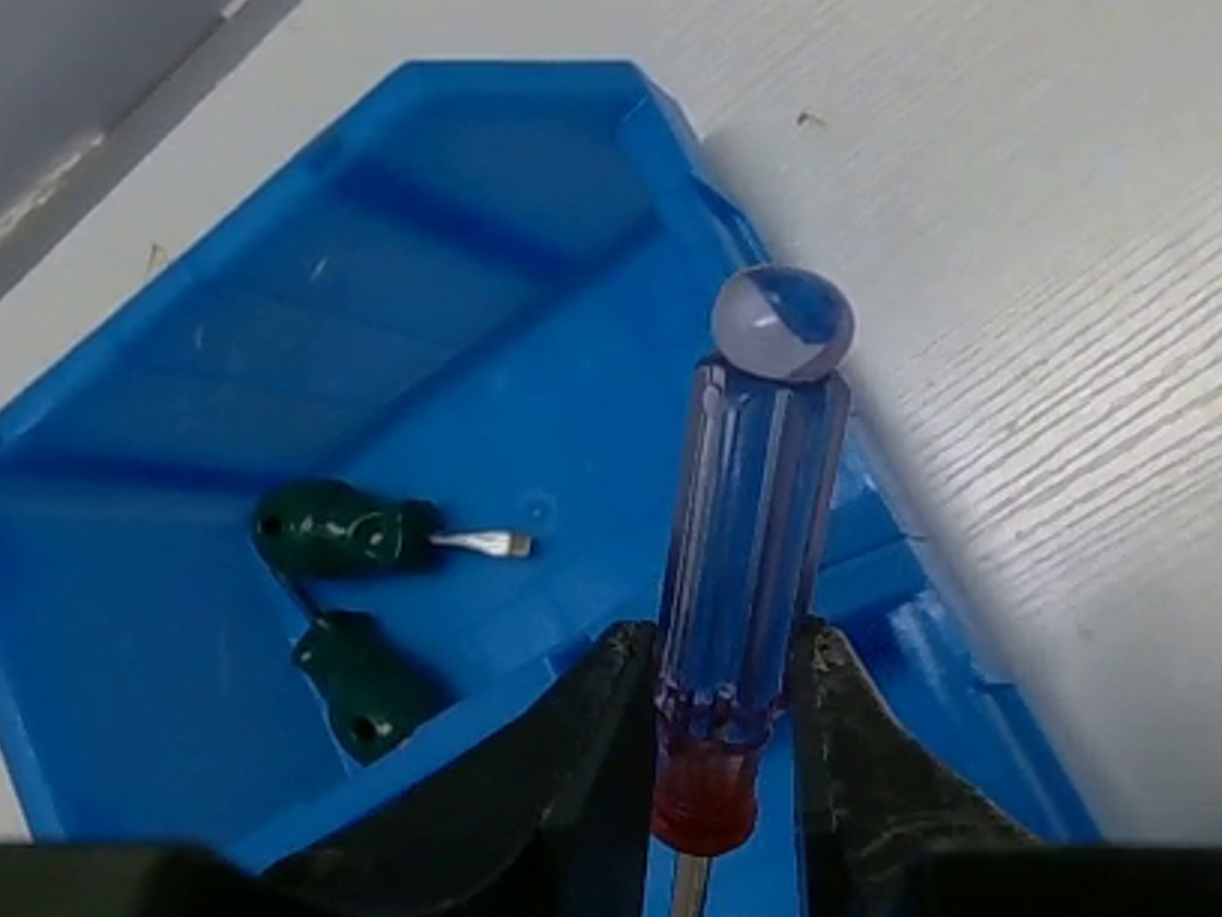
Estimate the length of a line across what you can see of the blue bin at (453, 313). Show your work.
True span ≈ 24.7 cm
Edges: (13, 773), (712, 185)
Span in pixels = √((712 − 13)² + (773 − 185)²) = 913 px
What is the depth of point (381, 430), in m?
0.408
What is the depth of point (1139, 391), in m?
0.324
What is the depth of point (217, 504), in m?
0.408
